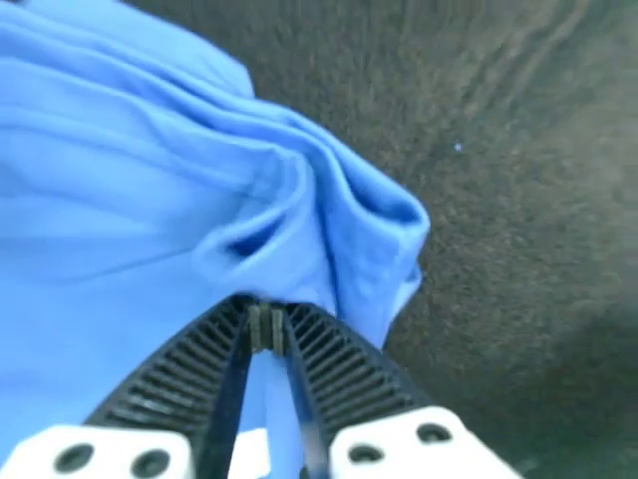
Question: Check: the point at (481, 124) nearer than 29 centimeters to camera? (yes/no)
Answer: Yes

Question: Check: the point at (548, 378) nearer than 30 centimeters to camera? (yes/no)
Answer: Yes

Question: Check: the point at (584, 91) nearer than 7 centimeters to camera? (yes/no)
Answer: No

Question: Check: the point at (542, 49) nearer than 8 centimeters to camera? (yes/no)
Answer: No

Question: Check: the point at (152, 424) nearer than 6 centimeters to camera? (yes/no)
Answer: No

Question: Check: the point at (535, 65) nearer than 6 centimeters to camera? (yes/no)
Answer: No

